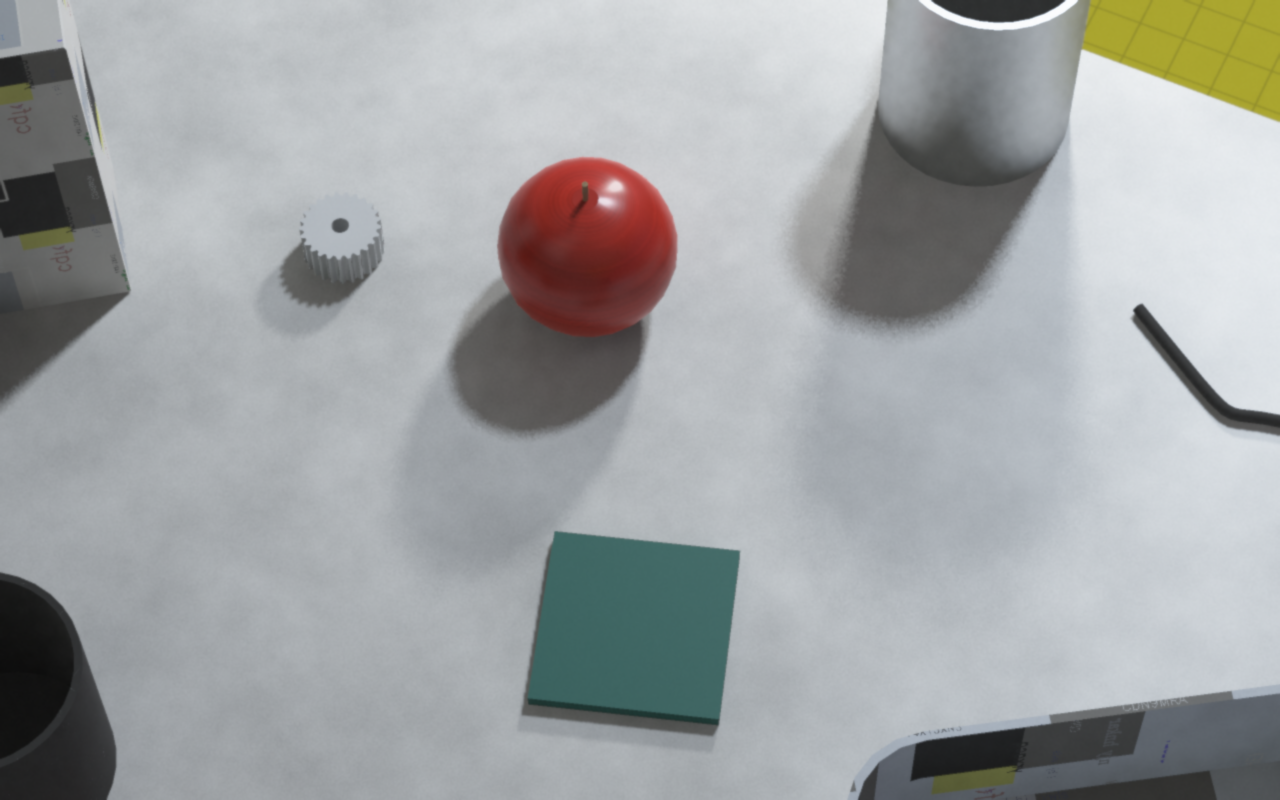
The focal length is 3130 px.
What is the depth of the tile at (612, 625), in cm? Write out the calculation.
True size: about 7.5 cm
Opposite edges: (540, 617), (729, 638)
Size in the image = sqrt((729 - 540)^2 + (638 - 617)^2) = 190 px
Distance from the camera = focal length * true size / size in the image = 3130 * 7.5 / 190 = 123.6 cm
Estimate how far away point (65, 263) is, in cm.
129.2
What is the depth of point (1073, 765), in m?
1.17
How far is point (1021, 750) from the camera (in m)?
1.16
